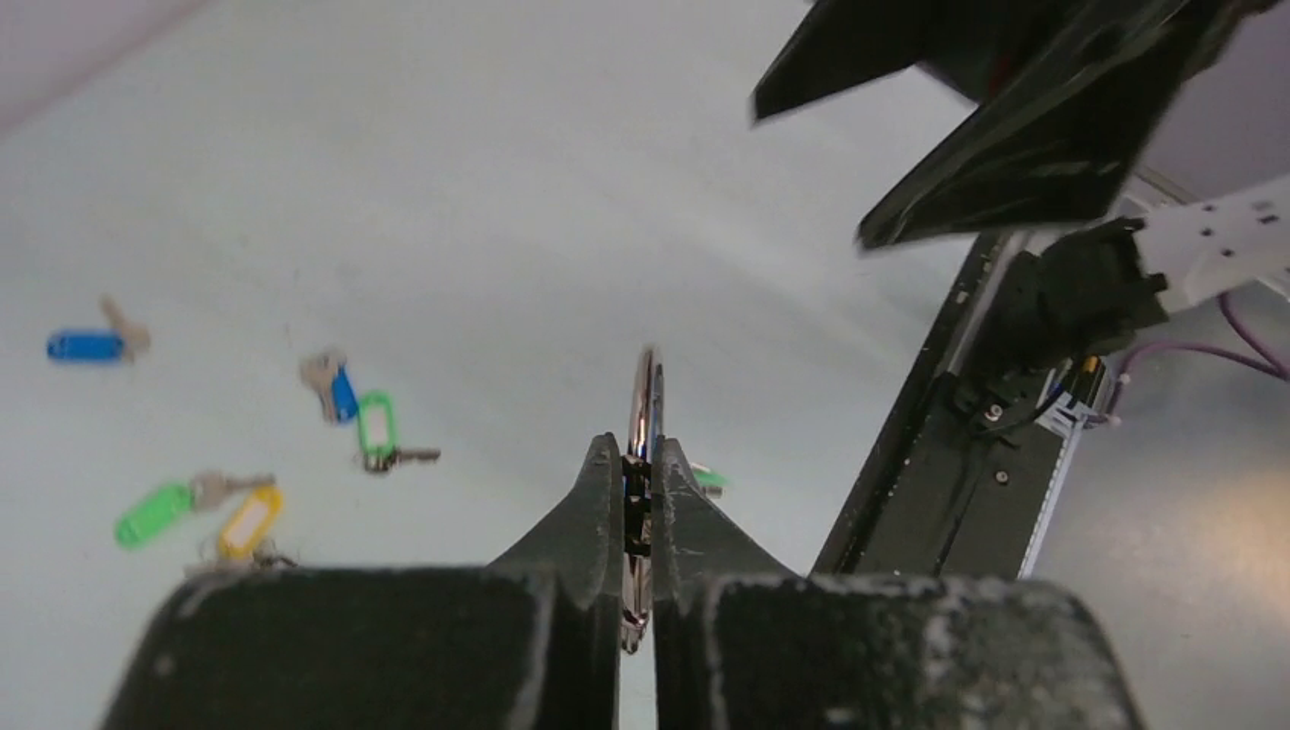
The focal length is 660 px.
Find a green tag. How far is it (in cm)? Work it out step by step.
Location: (378, 437)
Edge pixels: (377, 391), (377, 458)
Size in the image = 458 - 391 = 67 px
Actual size ≈ 5.0 cm
Distance from the camera = focal length · actual size / size in the image = 660 · 5.0 / 67 = 49.3 cm
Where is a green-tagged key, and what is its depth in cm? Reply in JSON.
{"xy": [168, 502], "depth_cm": 42.7}
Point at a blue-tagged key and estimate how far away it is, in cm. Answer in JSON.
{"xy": [78, 345], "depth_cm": 45.0}
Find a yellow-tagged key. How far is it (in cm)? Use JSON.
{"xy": [248, 525], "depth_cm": 43.2}
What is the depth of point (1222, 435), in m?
0.603
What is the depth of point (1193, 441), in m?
0.595
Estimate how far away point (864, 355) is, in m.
0.572
